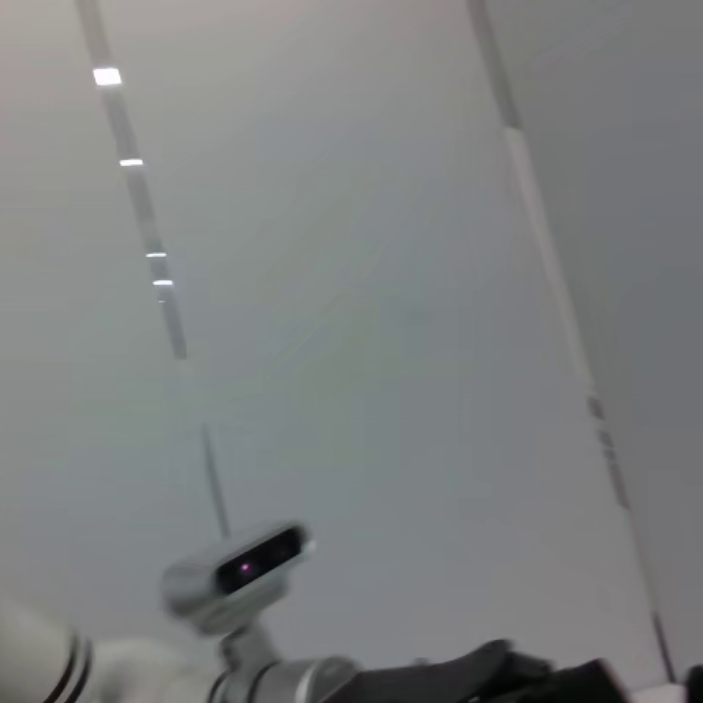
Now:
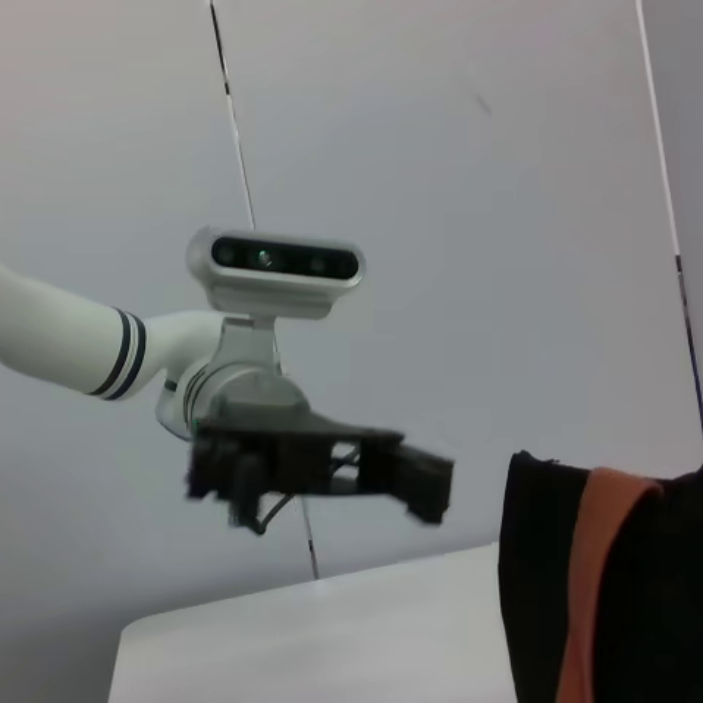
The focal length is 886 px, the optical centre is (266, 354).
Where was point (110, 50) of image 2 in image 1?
[64, 284]
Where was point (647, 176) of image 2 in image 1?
[570, 371]
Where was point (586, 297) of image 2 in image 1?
[525, 487]
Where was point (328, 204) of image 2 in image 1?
[274, 414]
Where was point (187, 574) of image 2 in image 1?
out of view
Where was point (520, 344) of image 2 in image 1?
[468, 537]
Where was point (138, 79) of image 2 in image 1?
[90, 309]
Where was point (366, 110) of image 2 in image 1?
[305, 325]
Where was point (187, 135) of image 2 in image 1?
[138, 358]
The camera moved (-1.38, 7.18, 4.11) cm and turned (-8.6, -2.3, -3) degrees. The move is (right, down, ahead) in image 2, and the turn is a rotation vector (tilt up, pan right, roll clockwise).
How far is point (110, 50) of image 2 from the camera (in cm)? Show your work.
Same point in image 1: (64, 284)
Lens distortion: small
Without the rotation = (64, 284) rotated by (8.6, 2.3, 3) degrees = (104, 139)
Shift in y = 139 - 50 = 89 px
Pixels from centre = 139 - 354 = -215 px
Depth = (focal length * move down - pixels from centre * move ahead) / shift = (886 * 7.18 - (-215) * 4.11) / 89 = (6361.48 - (-883.65)) / 89 = 7245.13 / 89 = 81.4 cm
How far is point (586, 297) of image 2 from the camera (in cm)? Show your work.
Same point in image 1: (525, 487)
Lens distortion: small
Without the rotation = (525, 487) rotated by (8.6, 2.3, 3) degrees = (557, 368)
Shift in y = 368 - 297 = 71 px
Pixels from centre = 368 - 354 = 14 px
Depth = (focal length * move down - pixels from centre * move ahead) / shift = (886 * 7.18 - 14 * 4.11) / 71 = (6361.48 - 57.54) / 71 = 6303.94 / 71 = 88.8 cm
